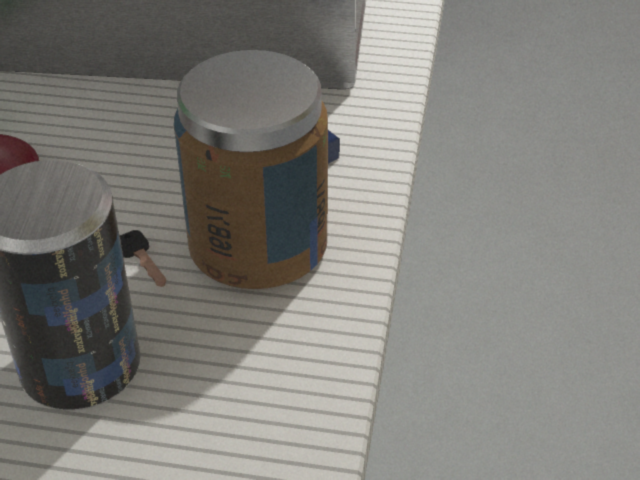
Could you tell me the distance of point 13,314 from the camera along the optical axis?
1.690ft

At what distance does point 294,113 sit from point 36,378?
0.19 metres

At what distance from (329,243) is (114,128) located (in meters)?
0.19

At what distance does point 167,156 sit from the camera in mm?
722

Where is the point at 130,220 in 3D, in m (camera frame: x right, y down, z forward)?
(-0.120, -0.012, 0.674)

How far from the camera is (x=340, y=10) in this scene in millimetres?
714

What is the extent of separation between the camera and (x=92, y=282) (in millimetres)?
508

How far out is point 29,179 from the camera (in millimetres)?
513

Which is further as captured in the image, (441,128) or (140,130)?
(441,128)

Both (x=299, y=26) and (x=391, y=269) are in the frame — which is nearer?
(x=391, y=269)

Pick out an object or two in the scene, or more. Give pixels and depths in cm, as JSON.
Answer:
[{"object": "can", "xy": [65, 286], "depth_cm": 49.9}, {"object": "key", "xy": [138, 249], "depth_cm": 65.0}]

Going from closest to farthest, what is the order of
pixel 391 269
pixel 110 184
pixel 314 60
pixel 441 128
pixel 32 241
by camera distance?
pixel 32 241, pixel 391 269, pixel 110 184, pixel 314 60, pixel 441 128

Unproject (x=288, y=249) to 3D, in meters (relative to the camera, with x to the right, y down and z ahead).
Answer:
(-0.018, 0.005, 0.606)

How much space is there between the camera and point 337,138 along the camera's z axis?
70.6 centimetres

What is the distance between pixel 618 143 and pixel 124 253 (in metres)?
1.45

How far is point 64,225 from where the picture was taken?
19.24 inches

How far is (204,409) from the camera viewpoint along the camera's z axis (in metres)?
0.56

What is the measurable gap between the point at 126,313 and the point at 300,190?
0.12 meters
